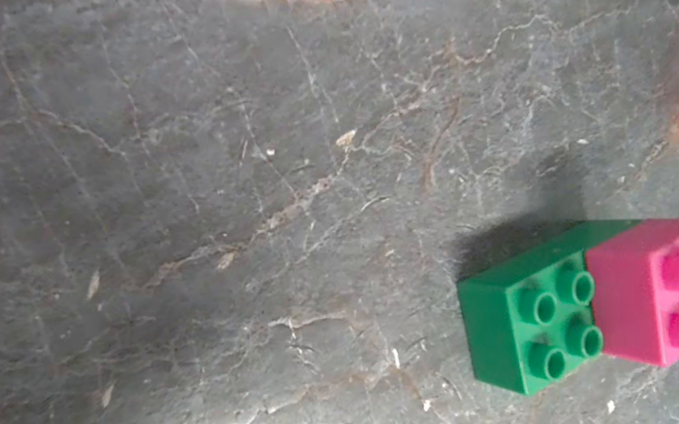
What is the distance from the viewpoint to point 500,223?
18.6 centimetres

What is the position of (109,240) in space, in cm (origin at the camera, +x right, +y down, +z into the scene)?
(-5.3, 0.6, 11.9)

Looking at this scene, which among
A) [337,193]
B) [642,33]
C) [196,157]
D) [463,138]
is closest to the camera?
[196,157]

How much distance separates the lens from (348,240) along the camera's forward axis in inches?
6.08

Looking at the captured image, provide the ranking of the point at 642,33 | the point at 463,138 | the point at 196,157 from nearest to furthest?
1. the point at 196,157
2. the point at 463,138
3. the point at 642,33

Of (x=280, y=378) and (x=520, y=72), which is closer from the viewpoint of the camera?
(x=280, y=378)

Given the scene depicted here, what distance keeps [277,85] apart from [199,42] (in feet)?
0.074

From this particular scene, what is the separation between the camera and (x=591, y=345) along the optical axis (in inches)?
6.87

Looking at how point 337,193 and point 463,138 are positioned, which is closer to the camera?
point 337,193

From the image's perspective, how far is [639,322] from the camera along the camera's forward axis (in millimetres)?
168

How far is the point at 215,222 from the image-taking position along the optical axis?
0.133m

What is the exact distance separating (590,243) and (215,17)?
0.129m

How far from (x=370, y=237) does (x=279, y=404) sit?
0.166 ft

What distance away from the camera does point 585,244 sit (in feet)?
0.599

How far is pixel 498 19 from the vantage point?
0.187 meters

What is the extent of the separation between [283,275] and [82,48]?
7.0 centimetres

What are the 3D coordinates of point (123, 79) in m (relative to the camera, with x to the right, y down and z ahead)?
(-0.050, -0.029, 0.122)

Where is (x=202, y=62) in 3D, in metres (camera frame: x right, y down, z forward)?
(-0.034, -0.034, 0.133)

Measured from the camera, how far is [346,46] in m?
0.156

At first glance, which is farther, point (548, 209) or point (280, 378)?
point (548, 209)

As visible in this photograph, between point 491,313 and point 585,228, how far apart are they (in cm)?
5.5

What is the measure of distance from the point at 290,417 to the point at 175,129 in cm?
7.7

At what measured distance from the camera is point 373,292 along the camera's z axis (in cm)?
15.9
